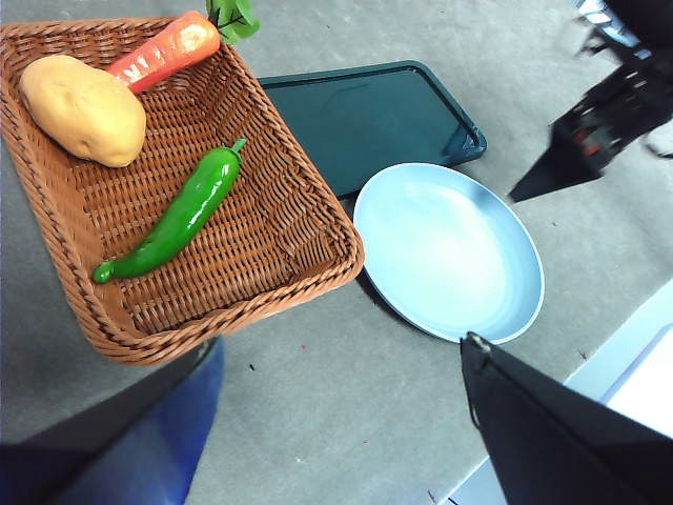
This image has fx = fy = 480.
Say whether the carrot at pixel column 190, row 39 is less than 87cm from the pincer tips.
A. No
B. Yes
B
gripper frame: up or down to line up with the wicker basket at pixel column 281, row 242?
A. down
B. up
A
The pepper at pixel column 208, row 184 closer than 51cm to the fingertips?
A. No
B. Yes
B
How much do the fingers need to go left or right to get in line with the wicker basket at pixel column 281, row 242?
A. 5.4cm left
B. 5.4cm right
A
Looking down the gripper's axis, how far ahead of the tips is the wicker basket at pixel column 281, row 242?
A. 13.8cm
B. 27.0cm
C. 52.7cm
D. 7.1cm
B
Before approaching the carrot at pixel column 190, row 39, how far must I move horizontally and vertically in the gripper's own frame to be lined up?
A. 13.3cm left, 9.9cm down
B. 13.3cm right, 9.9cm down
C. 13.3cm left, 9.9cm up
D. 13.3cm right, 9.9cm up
C
